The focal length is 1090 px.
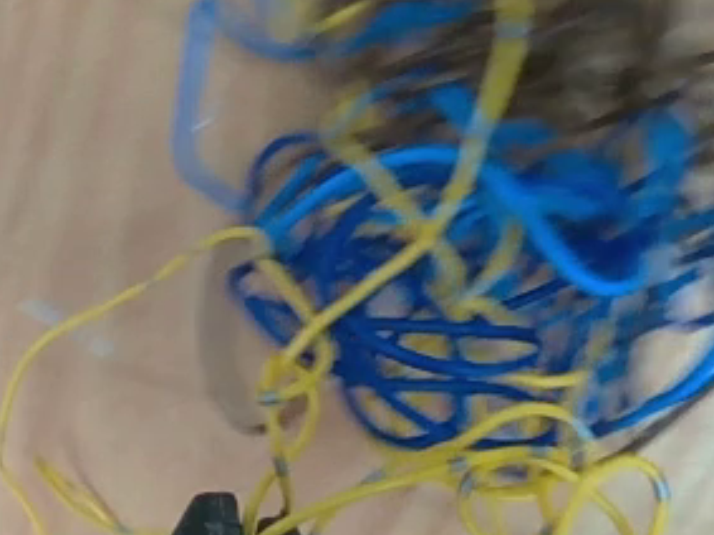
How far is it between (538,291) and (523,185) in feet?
0.080

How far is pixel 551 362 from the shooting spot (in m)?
0.204

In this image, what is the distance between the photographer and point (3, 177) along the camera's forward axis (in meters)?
0.227

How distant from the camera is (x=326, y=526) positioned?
237mm

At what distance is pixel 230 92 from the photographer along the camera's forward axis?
218 mm

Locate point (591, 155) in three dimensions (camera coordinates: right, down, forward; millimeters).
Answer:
(37, -18, 183)

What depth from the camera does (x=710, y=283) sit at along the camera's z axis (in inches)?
8.45

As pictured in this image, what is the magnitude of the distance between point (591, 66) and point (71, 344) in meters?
0.120

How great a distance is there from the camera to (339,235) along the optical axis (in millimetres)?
195

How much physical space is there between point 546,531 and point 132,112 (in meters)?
0.122

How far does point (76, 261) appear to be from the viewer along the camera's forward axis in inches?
9.02

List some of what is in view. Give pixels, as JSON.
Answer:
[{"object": "yellow strand", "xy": [276, 407]}]

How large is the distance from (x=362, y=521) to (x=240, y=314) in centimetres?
5.3

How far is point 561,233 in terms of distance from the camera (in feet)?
0.591

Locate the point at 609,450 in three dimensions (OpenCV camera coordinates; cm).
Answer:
(5.1, 3.8, 22.5)
